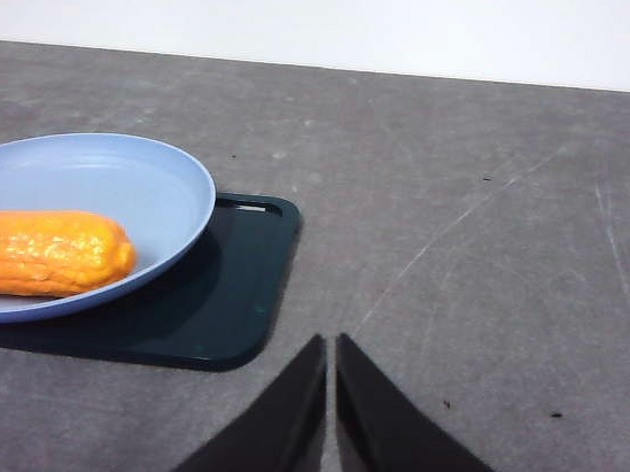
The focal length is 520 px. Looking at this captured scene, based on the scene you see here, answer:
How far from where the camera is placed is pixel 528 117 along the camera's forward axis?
57.7 centimetres

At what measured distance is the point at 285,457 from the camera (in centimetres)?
7.2

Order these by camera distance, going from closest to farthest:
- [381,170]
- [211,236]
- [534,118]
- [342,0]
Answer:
1. [211,236]
2. [381,170]
3. [534,118]
4. [342,0]

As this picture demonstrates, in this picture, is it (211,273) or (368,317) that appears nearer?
(368,317)

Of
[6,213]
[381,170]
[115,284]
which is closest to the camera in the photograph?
[115,284]

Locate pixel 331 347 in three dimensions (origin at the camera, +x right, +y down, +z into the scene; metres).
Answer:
(0.009, 0.059, 0.275)

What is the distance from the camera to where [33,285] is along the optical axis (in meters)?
0.277

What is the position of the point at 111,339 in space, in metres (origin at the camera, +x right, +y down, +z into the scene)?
(-0.106, 0.054, 0.275)

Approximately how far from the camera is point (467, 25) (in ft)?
2.111

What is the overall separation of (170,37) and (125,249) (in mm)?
501

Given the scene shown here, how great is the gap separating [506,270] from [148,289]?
0.229m

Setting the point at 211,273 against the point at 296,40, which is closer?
the point at 211,273

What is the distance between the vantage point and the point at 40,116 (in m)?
0.521

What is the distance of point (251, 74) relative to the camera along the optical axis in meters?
0.662

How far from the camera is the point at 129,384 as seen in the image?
0.257 metres

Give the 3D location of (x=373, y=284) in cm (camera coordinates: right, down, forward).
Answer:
(3.7, 3.1, 32.7)

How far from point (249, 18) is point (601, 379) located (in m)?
0.587

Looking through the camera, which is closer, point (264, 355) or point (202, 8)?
point (264, 355)

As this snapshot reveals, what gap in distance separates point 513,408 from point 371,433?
0.204 metres

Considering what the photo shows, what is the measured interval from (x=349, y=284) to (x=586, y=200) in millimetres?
236

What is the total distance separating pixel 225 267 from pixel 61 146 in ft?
0.594

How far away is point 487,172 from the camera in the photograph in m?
0.460

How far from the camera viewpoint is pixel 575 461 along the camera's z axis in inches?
9.09
